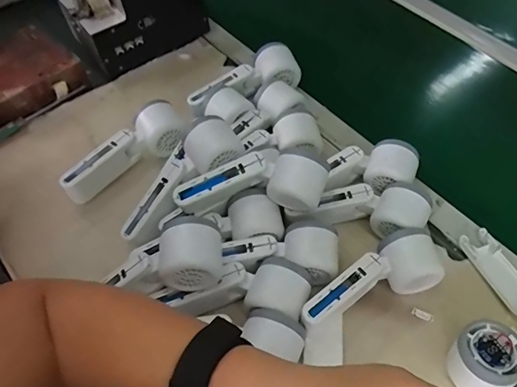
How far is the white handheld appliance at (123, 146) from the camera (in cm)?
53.6
